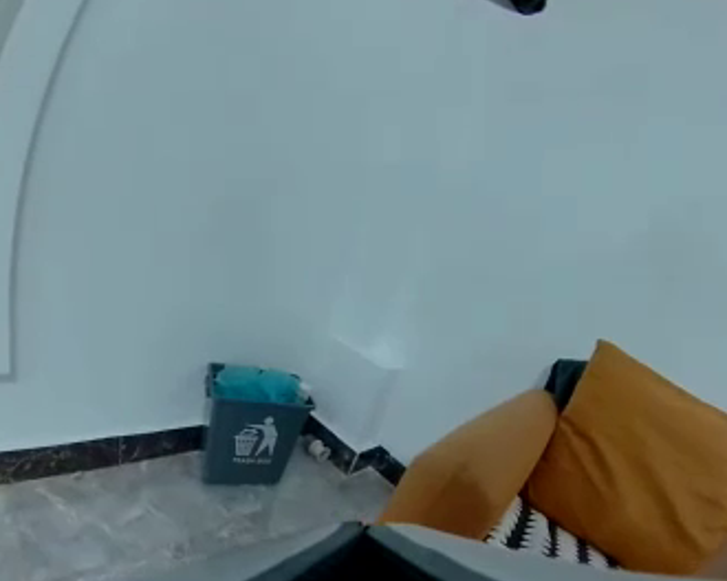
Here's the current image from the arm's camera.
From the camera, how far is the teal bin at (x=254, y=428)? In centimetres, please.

78.8 cm

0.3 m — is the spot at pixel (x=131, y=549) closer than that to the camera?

no

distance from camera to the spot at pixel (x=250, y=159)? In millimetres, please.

796 mm

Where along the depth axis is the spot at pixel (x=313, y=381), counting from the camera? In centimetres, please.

121.7 cm

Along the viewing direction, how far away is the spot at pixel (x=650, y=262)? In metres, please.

0.726 m

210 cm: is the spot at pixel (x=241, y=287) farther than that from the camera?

no

